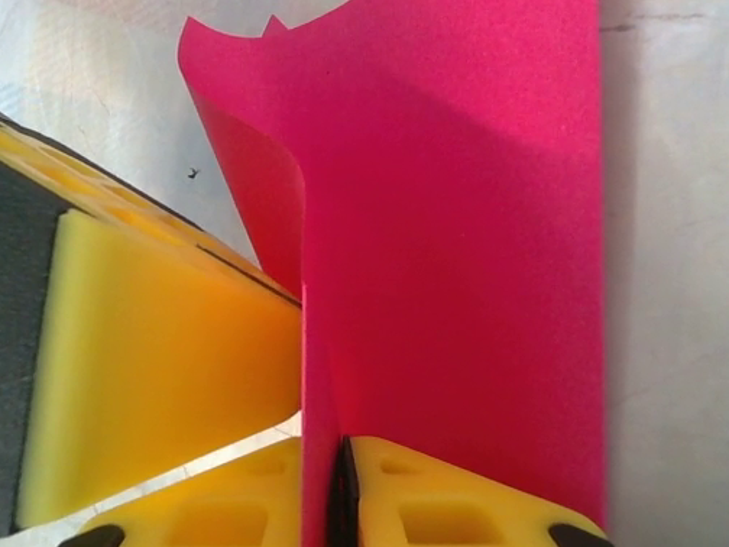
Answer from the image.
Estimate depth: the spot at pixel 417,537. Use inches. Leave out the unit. 2.8
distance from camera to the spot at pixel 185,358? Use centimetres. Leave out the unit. 6.8
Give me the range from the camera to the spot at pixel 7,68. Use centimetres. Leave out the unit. 29.6
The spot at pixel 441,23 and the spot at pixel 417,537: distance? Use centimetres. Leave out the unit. 7.7
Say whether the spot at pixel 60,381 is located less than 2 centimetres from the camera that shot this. No.
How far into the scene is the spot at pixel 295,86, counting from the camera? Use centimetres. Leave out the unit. 11.8
